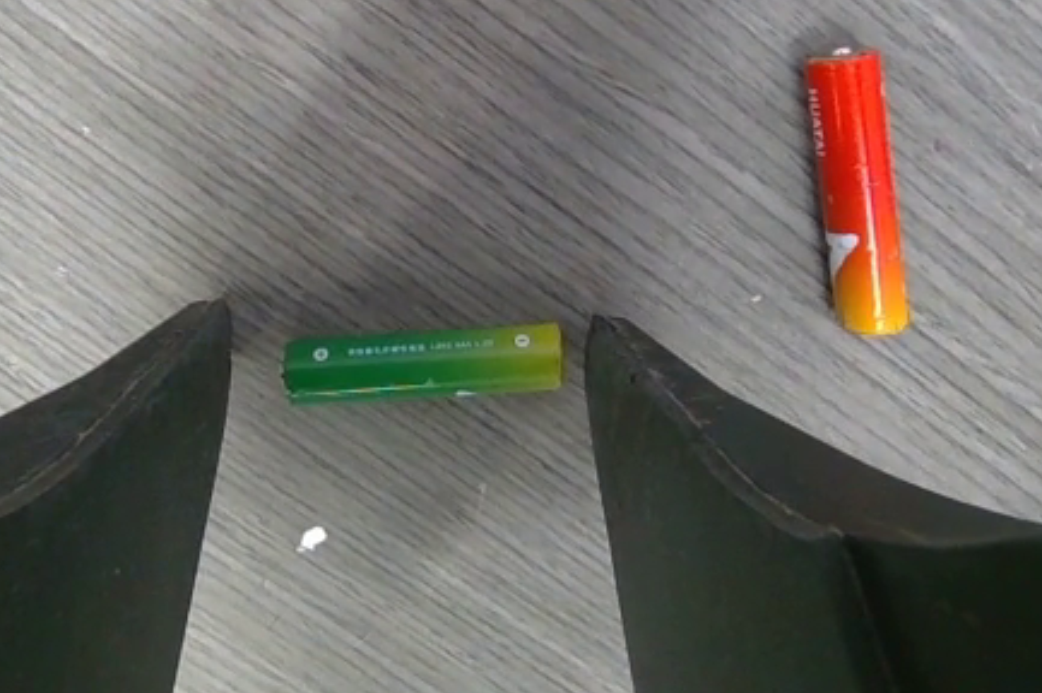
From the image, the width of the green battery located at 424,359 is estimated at 10 mm.
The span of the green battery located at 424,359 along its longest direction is 44 mm.
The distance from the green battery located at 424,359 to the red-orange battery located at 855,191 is 69 mm.
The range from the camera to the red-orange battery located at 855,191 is 137 mm.
